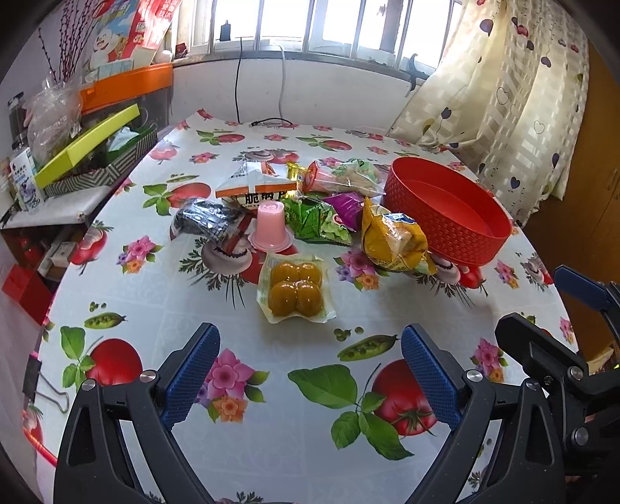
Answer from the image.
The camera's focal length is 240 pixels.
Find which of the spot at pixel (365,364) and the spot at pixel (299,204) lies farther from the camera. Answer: spot at pixel (299,204)
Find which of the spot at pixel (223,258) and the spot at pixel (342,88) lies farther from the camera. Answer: spot at pixel (342,88)
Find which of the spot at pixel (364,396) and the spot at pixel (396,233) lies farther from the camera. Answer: spot at pixel (396,233)
